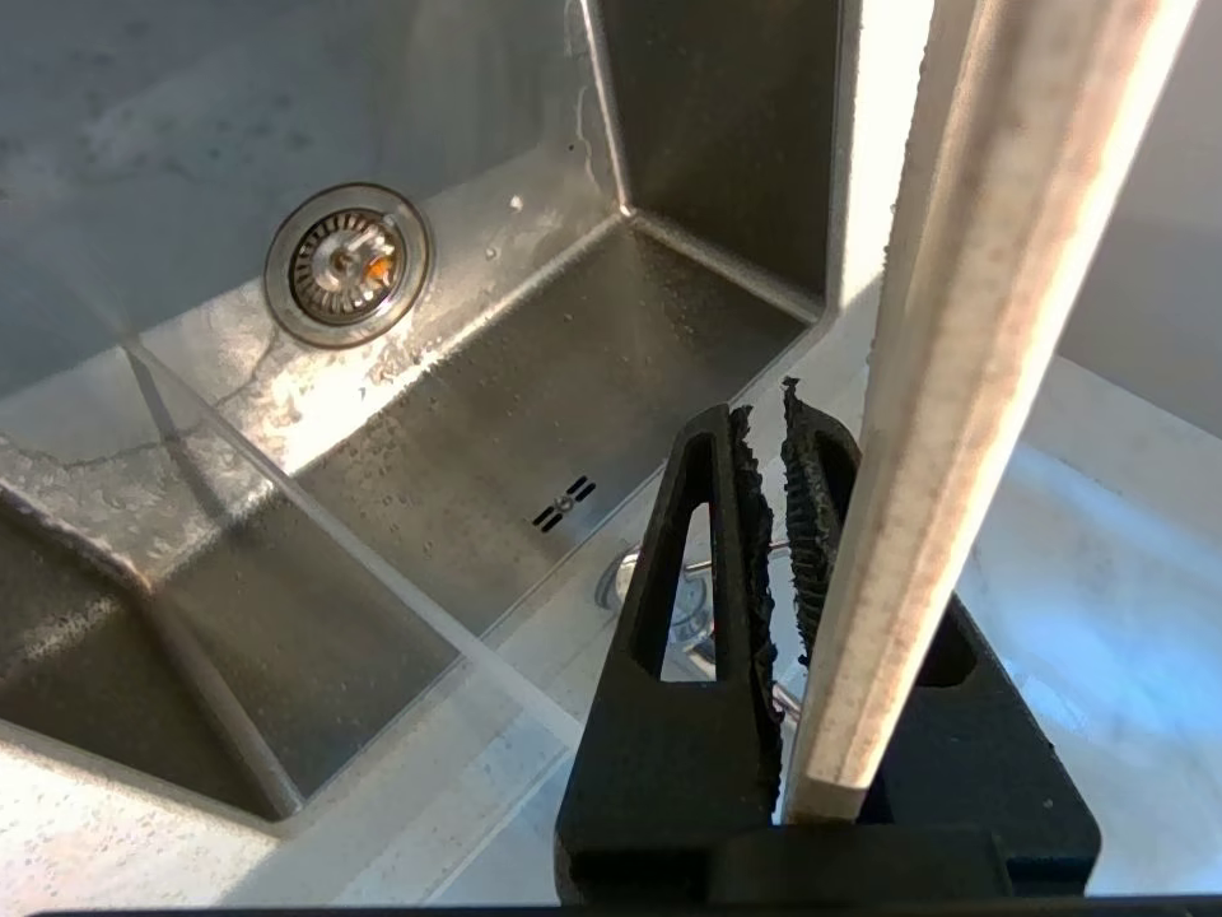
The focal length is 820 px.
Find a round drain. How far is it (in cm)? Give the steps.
Pixel: (349, 256)
Edge pixels: (285, 327), (409, 203)
Size in the image = √((409 - 285)² + (327 - 203)²) = 175 px
Actual size ≈ 11.5 cm
Depth = focal length · actual size / size in the image = 820 · 11.5 / 175 = 53.9 cm
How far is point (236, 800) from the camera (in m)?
0.436
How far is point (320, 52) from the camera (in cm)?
45.2
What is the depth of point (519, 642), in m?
0.526
